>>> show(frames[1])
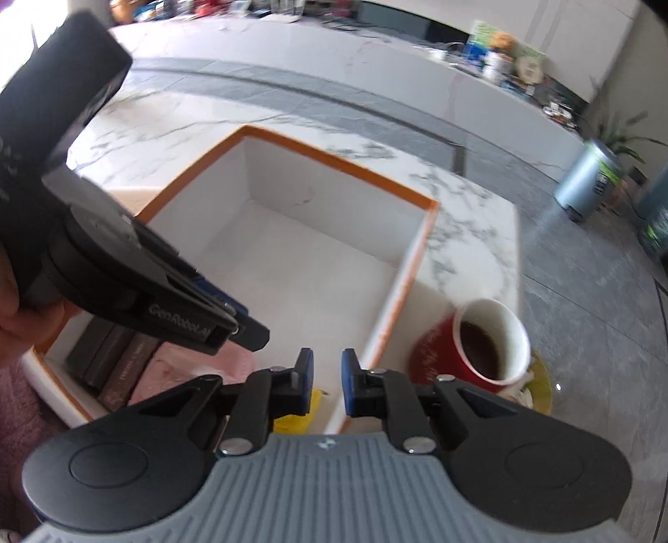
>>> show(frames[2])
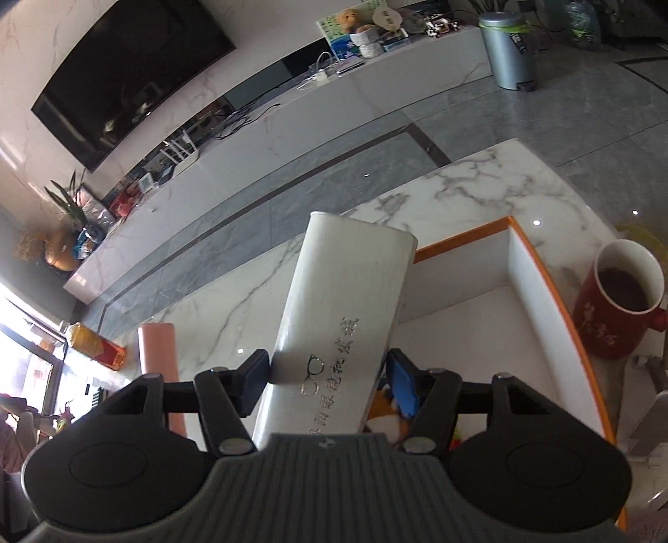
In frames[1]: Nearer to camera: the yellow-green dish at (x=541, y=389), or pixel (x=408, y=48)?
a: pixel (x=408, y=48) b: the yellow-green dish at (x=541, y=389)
b
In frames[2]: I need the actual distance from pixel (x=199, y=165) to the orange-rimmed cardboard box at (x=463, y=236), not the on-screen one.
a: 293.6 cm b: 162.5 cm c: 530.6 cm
b
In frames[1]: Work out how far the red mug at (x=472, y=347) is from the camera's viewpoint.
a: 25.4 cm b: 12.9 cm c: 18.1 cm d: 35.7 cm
a
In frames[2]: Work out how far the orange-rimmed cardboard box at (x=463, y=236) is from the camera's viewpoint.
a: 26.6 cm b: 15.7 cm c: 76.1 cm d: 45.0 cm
a
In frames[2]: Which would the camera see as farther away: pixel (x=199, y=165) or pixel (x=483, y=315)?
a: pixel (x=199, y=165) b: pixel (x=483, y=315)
a
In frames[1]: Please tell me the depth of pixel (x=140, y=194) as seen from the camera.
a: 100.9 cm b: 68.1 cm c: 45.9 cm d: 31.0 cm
d
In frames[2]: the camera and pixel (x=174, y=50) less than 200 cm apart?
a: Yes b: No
a
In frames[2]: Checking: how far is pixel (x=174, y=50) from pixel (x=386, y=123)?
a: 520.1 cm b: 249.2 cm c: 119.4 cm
c
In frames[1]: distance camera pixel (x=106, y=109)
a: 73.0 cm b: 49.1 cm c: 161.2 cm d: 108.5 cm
b
